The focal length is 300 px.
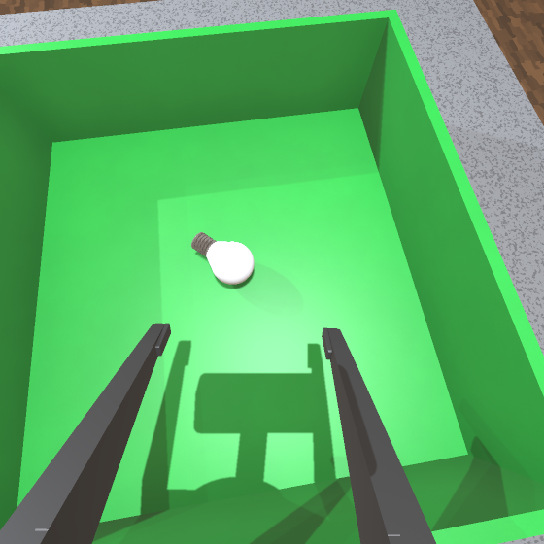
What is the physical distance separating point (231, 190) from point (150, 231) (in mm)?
72

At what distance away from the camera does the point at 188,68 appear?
221 mm

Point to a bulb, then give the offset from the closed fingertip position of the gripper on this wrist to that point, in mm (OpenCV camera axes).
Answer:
(225, 258), offset (-18, -38, 47)

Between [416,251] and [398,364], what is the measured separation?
0.080 m

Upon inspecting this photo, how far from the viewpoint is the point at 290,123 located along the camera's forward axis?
273mm

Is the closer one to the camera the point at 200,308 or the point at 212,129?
the point at 200,308

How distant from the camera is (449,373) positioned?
198mm

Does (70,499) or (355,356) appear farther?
(355,356)

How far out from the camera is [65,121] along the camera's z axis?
24.7 centimetres

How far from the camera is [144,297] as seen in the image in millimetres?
220

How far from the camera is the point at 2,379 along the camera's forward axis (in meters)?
0.181

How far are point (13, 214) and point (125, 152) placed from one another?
9.8 cm

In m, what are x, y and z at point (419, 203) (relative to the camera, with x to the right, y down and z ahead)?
(0.099, -0.046, 0.204)

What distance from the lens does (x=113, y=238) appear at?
0.235m

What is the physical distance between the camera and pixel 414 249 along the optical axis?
0.218m

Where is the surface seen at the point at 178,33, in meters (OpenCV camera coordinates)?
(-0.062, -0.159, 0.202)

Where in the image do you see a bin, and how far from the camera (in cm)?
[247, 359], 20.7 cm

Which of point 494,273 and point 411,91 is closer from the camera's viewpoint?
point 494,273

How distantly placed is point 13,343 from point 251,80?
0.249 m
